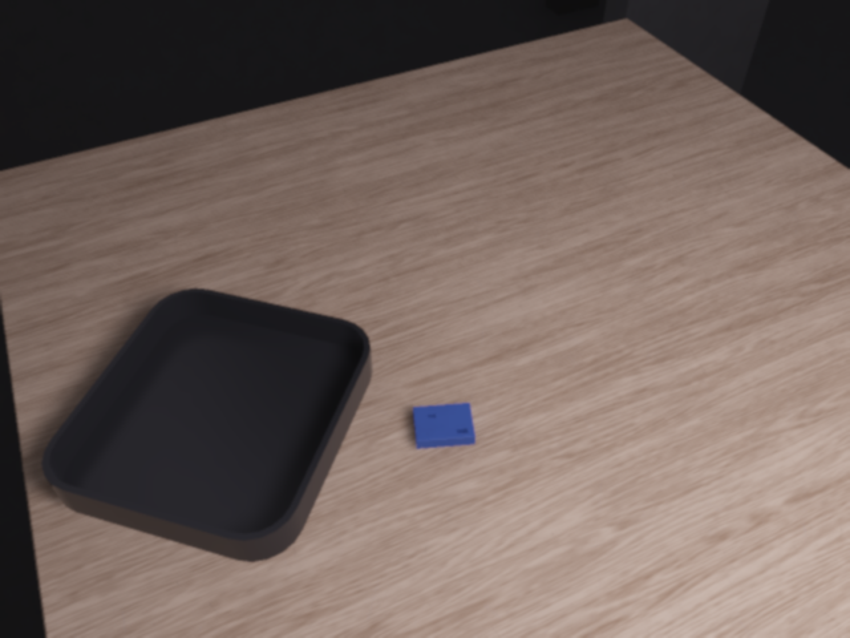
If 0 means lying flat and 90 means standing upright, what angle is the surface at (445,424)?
Around 0 deg.
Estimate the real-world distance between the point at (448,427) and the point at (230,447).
Around 24.1 centimeters.
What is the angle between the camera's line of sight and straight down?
Around 44 deg.
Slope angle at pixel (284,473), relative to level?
Around 0 deg.
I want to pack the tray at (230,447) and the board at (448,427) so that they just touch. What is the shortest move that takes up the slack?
Around 6.3 centimeters.
